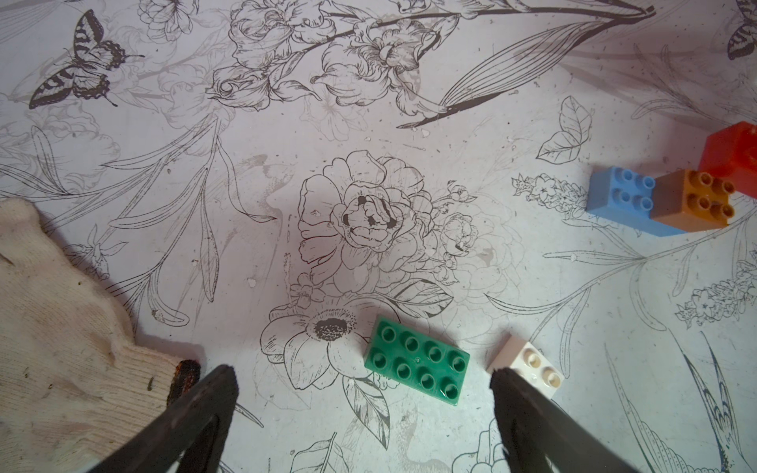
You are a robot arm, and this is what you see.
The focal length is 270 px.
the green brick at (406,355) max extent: 6.5 centimeters.
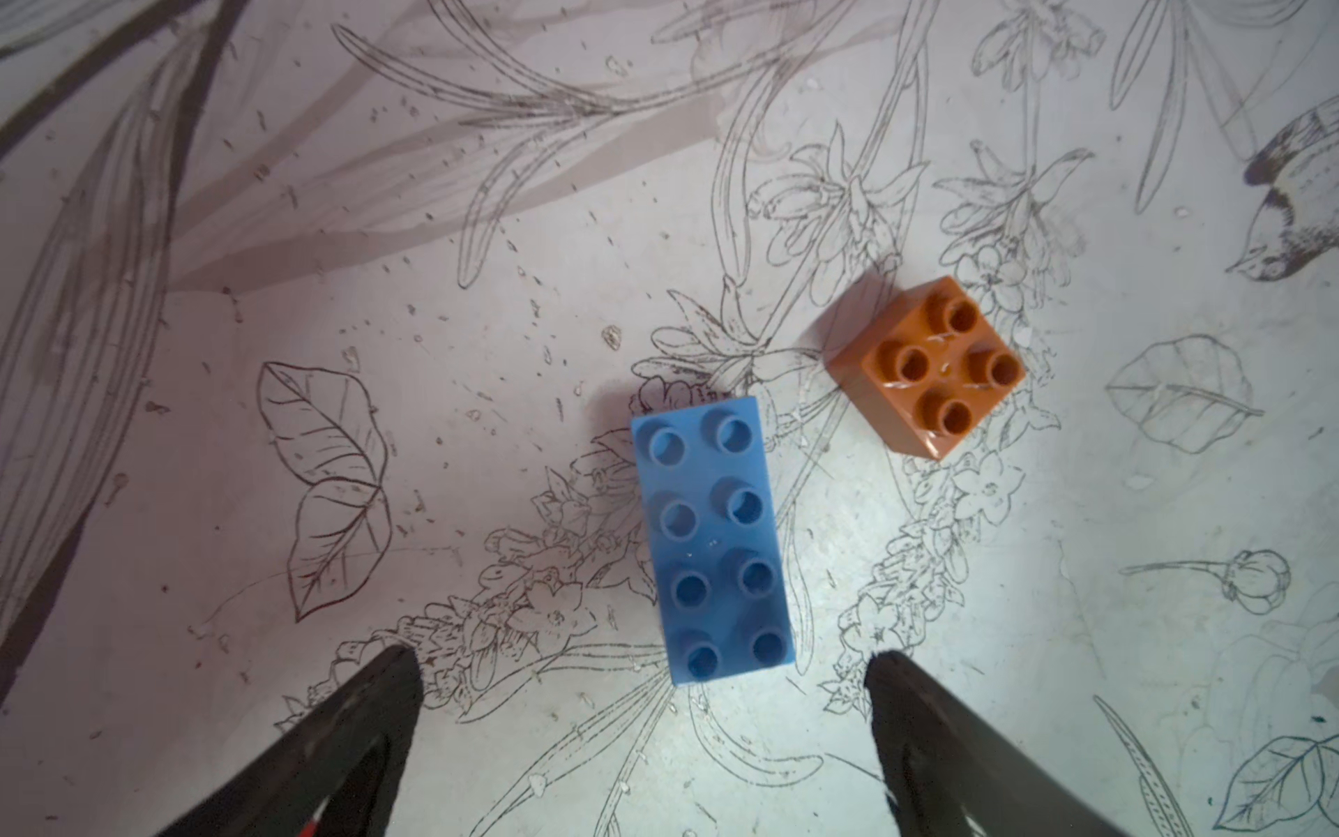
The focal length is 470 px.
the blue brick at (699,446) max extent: 6.2 centimeters.
